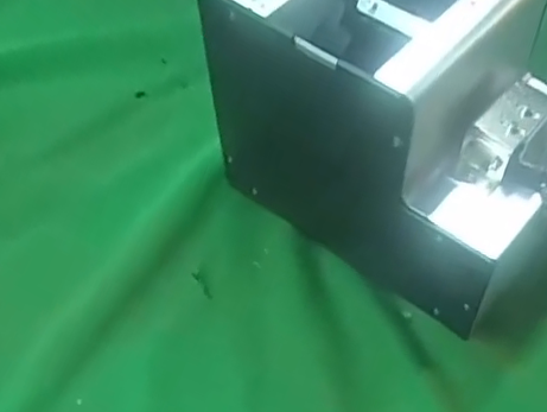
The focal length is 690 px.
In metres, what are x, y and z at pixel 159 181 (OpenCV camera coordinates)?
(-0.073, -0.015, 0.464)

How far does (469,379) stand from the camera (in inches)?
14.19

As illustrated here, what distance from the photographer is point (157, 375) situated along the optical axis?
0.372 metres

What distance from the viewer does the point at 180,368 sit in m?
0.374

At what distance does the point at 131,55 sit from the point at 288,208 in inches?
7.78

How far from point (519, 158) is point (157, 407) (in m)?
0.224

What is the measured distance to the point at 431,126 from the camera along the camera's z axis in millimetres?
332

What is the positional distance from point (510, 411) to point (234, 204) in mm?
208

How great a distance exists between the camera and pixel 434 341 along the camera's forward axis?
37.2 cm

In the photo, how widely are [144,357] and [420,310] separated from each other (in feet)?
0.510

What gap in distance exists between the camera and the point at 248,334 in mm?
383

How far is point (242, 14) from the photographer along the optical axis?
32.9cm

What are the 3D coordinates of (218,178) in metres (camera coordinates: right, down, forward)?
(-0.034, -0.016, 0.454)

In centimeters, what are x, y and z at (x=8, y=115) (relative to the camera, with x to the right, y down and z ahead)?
(-18.0, -5.9, 50.4)

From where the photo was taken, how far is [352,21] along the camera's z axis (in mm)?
353

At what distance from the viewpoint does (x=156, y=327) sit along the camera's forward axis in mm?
392

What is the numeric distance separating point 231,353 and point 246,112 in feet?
0.429
